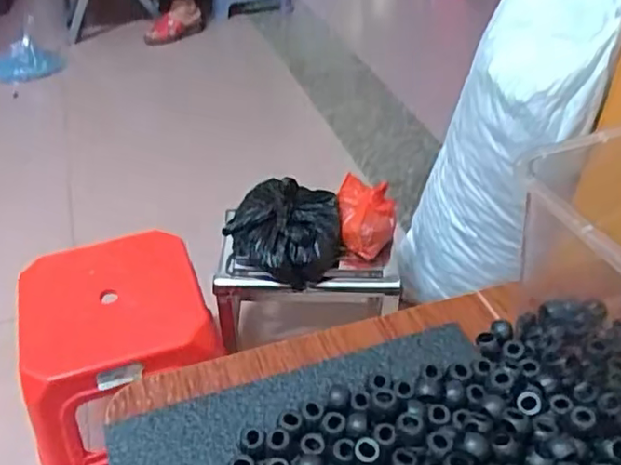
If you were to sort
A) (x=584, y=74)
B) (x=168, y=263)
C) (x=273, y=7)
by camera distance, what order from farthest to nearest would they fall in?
(x=273, y=7) > (x=168, y=263) > (x=584, y=74)

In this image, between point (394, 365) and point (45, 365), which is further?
point (45, 365)

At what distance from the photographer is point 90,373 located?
0.76 meters

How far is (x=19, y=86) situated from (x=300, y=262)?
1514 mm

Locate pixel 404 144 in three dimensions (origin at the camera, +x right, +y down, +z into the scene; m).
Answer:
(0.239, -0.224, 1.564)

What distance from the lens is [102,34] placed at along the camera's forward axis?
7.870 feet

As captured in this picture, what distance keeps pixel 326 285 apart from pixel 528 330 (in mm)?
541

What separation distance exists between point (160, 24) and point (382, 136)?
115.9cm

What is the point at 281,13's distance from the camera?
2638 mm

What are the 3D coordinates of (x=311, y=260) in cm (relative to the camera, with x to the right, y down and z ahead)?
(0.1, 4.4, 93.6)

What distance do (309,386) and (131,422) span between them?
11.5 cm

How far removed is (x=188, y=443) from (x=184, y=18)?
214.9 centimetres

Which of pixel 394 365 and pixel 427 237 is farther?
pixel 427 237

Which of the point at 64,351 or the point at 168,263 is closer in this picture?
the point at 64,351

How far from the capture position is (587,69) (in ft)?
2.27

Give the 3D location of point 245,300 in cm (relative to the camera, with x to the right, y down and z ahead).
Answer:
(-12.0, 12.6, 111.7)

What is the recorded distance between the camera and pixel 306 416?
37.0 cm

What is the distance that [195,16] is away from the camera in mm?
2266

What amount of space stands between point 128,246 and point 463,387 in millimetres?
637

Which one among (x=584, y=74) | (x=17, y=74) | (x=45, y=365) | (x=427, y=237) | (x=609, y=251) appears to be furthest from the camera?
(x=17, y=74)

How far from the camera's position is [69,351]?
0.79m

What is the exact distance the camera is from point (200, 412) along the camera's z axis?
1.258ft

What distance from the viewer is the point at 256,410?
1.268 feet
